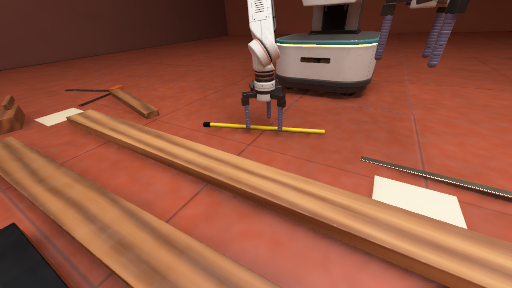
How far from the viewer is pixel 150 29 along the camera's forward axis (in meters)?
3.503

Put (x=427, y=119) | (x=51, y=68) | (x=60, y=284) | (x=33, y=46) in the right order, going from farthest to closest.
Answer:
(x=33, y=46) > (x=51, y=68) > (x=427, y=119) > (x=60, y=284)

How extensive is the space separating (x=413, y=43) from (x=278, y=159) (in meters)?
2.902

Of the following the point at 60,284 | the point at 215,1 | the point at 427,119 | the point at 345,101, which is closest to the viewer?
the point at 60,284

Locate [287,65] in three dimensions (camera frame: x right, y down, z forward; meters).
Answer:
(0.159, -0.397, 1.018)

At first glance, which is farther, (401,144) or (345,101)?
(345,101)

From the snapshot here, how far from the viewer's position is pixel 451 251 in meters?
0.310

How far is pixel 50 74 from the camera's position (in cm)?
189.2

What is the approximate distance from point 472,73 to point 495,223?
53.80 inches

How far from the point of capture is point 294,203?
0.405 m

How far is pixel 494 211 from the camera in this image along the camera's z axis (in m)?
0.411

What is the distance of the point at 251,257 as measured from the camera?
1.168 feet

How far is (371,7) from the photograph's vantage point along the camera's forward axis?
11.808ft

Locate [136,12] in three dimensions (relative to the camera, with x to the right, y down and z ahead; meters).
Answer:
(-1.931, -2.125, 3.251)

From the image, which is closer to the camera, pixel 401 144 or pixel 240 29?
pixel 401 144

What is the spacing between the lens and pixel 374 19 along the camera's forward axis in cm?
365.8

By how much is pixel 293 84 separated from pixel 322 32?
37.1cm

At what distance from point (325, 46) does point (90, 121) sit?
1042 mm

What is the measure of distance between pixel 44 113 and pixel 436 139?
169.8 centimetres

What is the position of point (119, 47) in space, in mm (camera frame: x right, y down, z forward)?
(-2141, -1513, 3155)

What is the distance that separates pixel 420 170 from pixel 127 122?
3.199 feet

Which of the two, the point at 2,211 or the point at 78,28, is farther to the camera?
the point at 78,28

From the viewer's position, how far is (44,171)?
545mm
